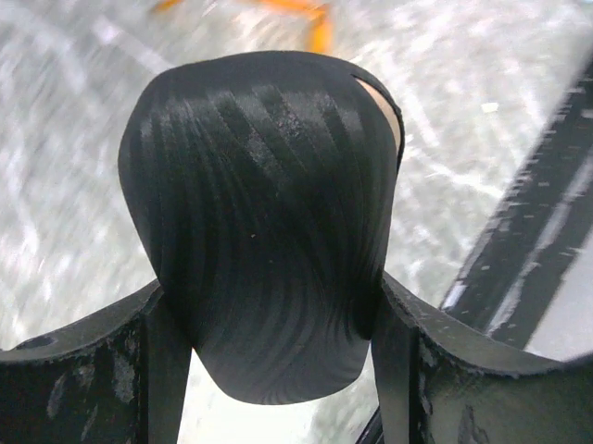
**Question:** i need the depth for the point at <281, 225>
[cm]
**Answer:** 8.1

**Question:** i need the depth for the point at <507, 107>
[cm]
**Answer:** 43.5

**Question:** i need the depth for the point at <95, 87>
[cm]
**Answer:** 35.1

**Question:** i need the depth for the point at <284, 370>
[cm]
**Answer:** 11.2

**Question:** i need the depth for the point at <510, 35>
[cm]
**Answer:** 43.3

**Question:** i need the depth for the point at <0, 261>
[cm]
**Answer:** 34.2

